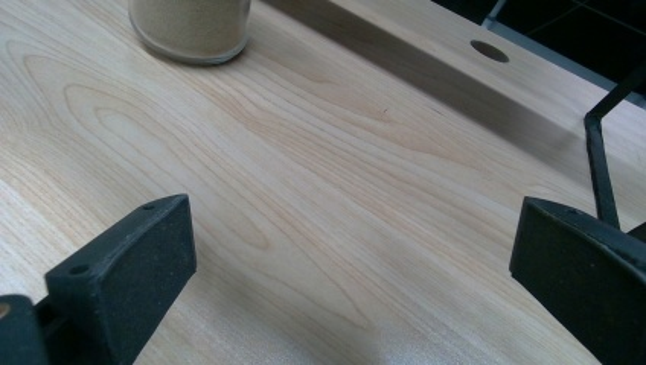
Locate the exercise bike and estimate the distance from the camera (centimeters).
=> There isn't an exercise bike in this view.
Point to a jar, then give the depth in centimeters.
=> column 189, row 28, 11.2 cm
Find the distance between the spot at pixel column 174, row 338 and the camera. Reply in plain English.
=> The range from the camera to the spot at pixel column 174, row 338 is 6.2 cm.
